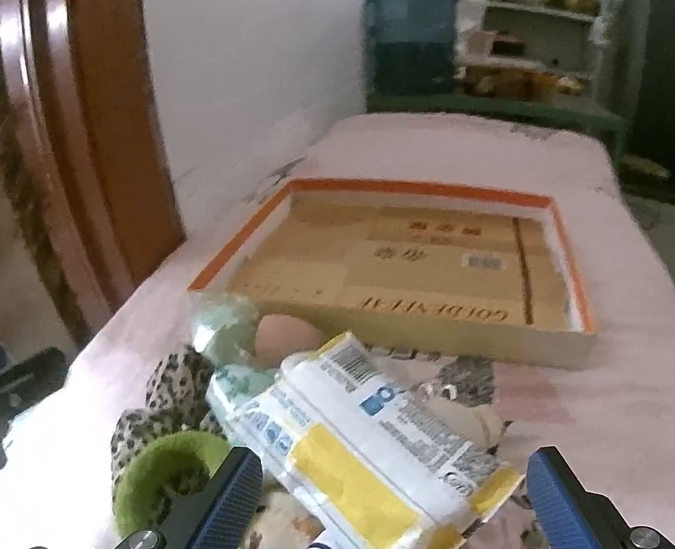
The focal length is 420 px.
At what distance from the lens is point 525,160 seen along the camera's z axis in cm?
61.3

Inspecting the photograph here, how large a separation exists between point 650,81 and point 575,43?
53.4cm

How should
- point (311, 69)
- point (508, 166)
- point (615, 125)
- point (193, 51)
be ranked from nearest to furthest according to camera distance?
point (193, 51) → point (508, 166) → point (311, 69) → point (615, 125)

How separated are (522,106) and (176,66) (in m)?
1.025

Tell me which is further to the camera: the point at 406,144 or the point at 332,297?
the point at 406,144

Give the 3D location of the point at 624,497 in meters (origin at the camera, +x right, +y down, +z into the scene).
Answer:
(0.154, 0.117, 0.165)

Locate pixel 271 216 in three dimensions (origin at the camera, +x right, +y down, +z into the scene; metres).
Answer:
(-0.070, -0.062, 0.444)

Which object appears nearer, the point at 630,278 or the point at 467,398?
the point at 467,398

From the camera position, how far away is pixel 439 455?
15.4 centimetres

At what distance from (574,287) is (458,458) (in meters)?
0.206

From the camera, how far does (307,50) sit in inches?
30.23

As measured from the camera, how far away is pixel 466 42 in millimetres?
1431

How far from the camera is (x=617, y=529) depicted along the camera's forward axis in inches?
2.28

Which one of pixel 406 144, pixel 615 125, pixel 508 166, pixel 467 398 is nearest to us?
pixel 467 398

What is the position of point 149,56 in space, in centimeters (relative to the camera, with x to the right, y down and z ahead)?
(-20.1, -23.3, 37.0)

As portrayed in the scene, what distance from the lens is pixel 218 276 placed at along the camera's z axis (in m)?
0.355

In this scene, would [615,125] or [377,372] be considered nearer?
[377,372]

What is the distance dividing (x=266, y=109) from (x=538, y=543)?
66.3cm

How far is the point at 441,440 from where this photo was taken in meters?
0.159

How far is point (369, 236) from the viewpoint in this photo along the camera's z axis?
1.343ft

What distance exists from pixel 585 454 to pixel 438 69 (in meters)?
1.268

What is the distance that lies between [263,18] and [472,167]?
407 millimetres

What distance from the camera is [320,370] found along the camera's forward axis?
190 mm
